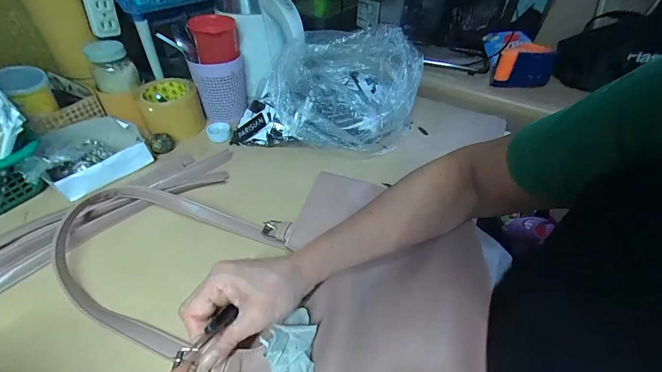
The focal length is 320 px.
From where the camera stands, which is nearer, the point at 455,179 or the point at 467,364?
the point at 467,364

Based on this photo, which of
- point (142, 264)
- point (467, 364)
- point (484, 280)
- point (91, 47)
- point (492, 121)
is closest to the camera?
point (467, 364)

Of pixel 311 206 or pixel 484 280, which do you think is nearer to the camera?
pixel 484 280

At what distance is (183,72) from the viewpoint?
0.629m

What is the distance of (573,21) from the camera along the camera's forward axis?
0.884 m

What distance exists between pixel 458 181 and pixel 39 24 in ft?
2.293

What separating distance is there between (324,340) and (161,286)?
20.8 cm

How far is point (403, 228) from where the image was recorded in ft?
1.083

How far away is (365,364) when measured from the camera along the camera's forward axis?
0.299 m

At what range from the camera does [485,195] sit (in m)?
0.333

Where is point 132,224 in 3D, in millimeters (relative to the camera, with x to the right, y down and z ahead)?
(-264, 52, 425)

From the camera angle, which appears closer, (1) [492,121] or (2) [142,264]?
(2) [142,264]

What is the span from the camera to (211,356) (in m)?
0.251

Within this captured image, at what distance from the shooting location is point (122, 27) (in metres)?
0.572

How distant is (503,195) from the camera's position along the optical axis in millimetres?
329

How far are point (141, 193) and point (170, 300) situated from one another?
0.506 feet

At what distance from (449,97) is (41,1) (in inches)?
32.55

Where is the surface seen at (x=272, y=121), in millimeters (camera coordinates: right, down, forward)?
(-98, -108, 538)

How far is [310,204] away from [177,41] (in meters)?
0.402

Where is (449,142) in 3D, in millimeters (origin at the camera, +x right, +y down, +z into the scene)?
(264, -97, 704)

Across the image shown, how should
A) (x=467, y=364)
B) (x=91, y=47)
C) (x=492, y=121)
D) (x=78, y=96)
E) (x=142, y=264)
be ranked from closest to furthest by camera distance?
(x=467, y=364), (x=142, y=264), (x=91, y=47), (x=78, y=96), (x=492, y=121)

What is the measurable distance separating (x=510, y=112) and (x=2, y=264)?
3.292 feet

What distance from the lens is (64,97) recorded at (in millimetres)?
600
